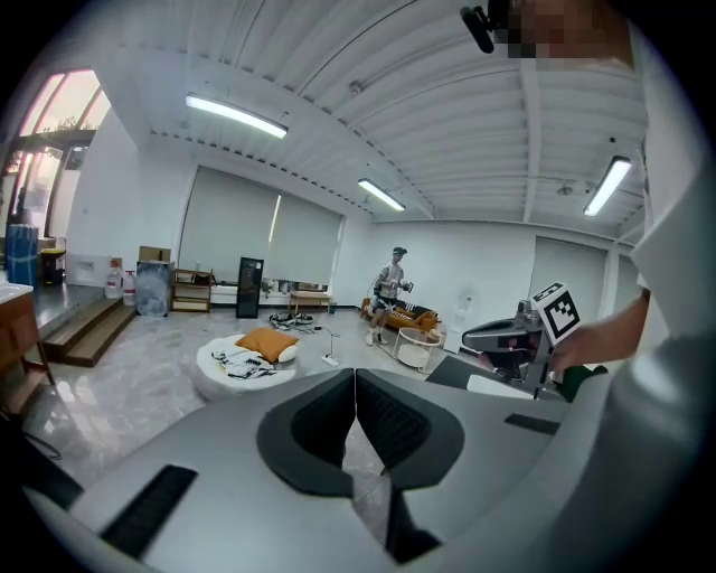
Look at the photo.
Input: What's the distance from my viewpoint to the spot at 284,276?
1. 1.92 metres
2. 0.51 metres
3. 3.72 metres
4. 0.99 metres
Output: 3
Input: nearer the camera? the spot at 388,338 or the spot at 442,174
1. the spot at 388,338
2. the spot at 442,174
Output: 2
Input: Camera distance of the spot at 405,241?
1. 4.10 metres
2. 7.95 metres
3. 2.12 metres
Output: 1
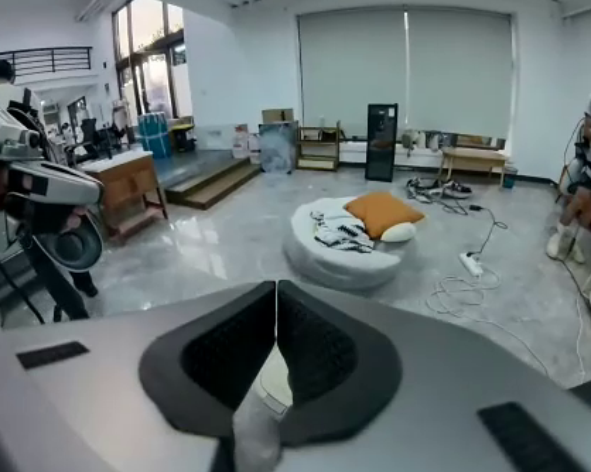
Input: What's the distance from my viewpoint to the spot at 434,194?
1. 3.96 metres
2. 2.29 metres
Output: 2
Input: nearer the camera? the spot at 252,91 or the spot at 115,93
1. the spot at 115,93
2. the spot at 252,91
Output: 2
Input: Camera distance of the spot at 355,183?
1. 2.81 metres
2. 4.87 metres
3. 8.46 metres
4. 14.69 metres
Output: 1
